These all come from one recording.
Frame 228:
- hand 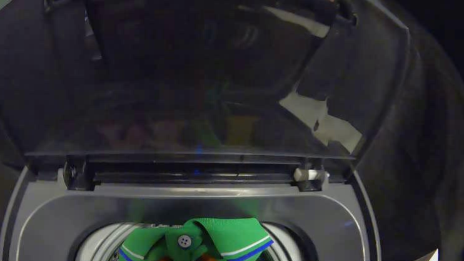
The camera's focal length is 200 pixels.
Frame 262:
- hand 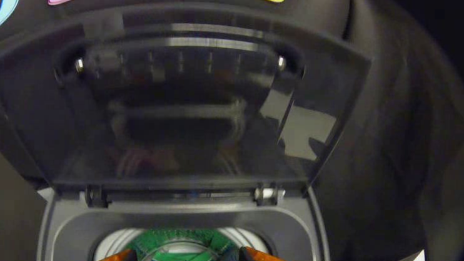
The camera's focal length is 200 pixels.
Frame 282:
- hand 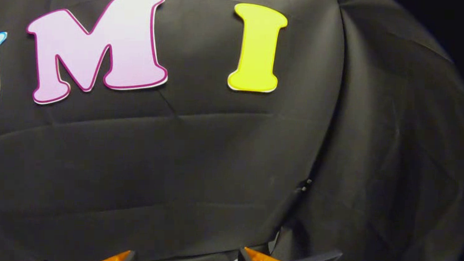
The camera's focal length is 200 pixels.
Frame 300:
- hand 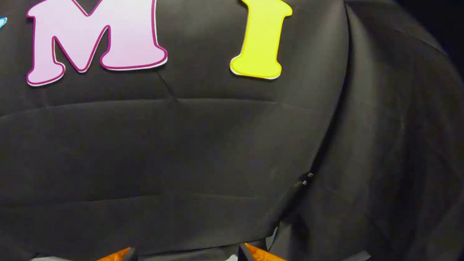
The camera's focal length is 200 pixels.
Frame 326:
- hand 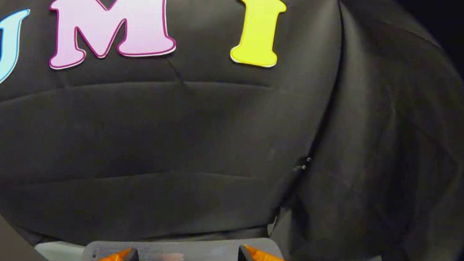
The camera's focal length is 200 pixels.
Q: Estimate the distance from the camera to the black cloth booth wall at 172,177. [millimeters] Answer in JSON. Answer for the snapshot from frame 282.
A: {"estimate_mm": 567}
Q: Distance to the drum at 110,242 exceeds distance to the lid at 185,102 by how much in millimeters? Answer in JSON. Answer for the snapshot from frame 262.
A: {"estimate_mm": 53}
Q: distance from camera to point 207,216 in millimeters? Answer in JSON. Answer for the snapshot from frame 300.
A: {"estimate_mm": 686}
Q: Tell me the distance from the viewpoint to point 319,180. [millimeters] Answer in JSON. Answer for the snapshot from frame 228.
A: {"estimate_mm": 192}
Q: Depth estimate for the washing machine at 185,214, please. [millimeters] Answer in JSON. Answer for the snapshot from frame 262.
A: {"estimate_mm": 225}
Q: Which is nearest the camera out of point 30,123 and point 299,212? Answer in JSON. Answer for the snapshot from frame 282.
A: {"estimate": "point 30,123"}
